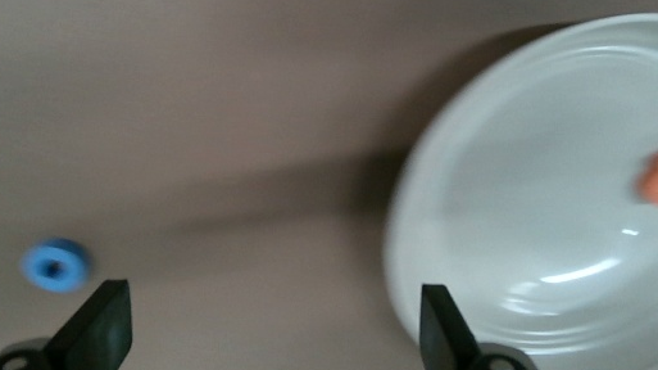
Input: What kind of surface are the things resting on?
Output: They are on a plain, greyish-beige surface with soft shadows across it.
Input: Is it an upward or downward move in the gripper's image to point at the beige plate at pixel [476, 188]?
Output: up
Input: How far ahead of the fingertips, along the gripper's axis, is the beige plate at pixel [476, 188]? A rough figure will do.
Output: 7 centimetres
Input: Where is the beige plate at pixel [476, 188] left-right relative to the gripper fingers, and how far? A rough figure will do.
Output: 9 centimetres right
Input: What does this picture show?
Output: A slightly blurry view past two dark gripper fingers shows a small blue ring-shaped object and a pale, round, glossy dish with something orange in it at the photo's edge.
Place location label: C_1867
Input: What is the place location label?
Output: C_1867
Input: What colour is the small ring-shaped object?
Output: It is blue.
